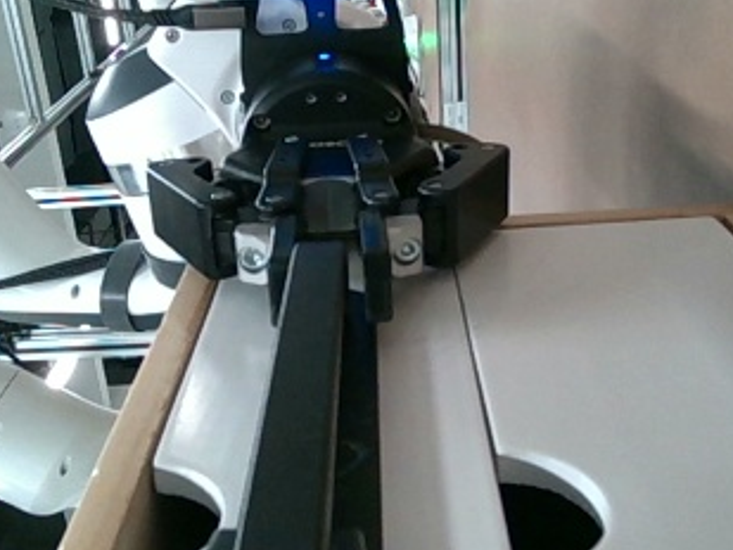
Q1. Along the optical axis, what's the offset from the handle at column 314, row 389 to the surface at column 546, row 190?
(A) 14 in (B) 22 in (C) 34 in (D) 53 in
A1. B

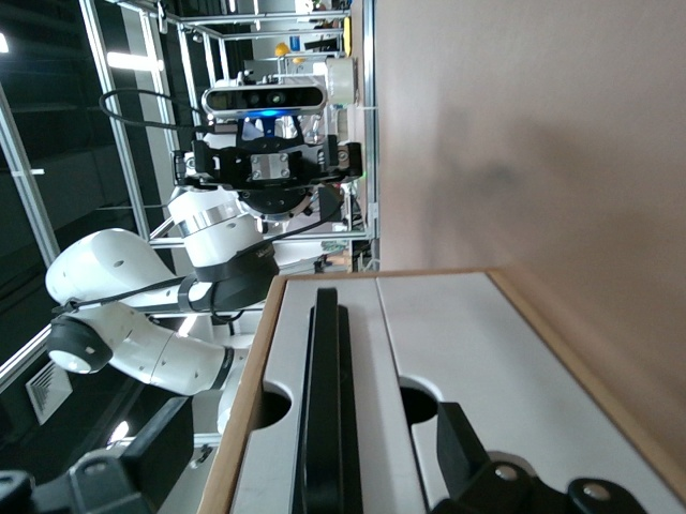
Q2. Along the optical axis, what's the offset from the handle at column 323, row 403 to the surface at column 620, row 199? Roughly is fine.
A2. 1 in.

